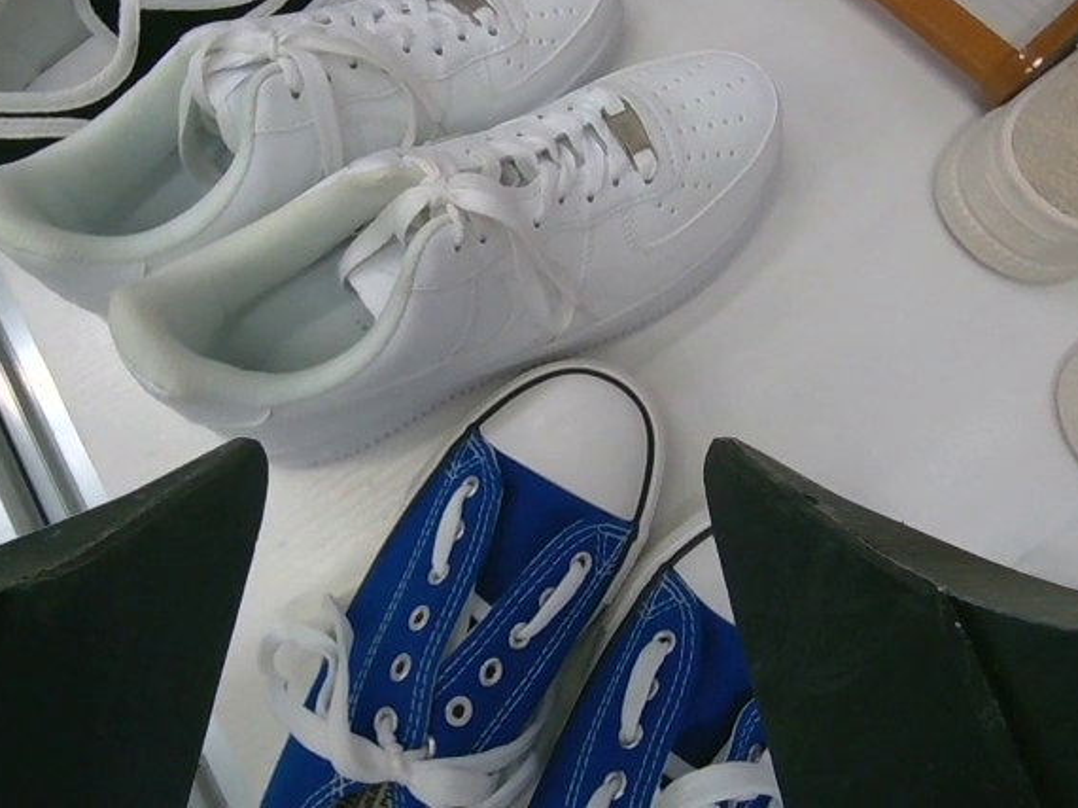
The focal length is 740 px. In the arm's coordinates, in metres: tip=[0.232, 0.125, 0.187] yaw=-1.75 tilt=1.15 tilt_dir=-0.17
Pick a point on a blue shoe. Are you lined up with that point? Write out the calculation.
Blue shoe: at (502, 640)
Where the gripper would land if lowered straight down: (492, 509)
Offset right in the picture ≈ 0.003 m
Offset up in the picture ≈ -0.045 m
Picture right, in the arm's axes = (cos(yaw), sin(yaw)) = (cos(-1.75), sin(-1.75)) = (-0.178, -0.984)
Picture up, in the arm's axes = (-sin(yaw), cos(yaw)) = (0.984, -0.178)
Move = offset right × picture right + offset up × picture up = 0.003 × (-0.178, -0.984) + (-0.045) × (0.984, -0.178) = (-0.045, 0.005) m
Goal = tip + move = (0.232, 0.125) + (-0.045, 0.005) = (0.187, 0.130) m
Length of the move = √((-0.045)² + 0.005²) = 0.045 m
Lined up (within 0.02 m)? 0.045 ≥ 0.02, so no
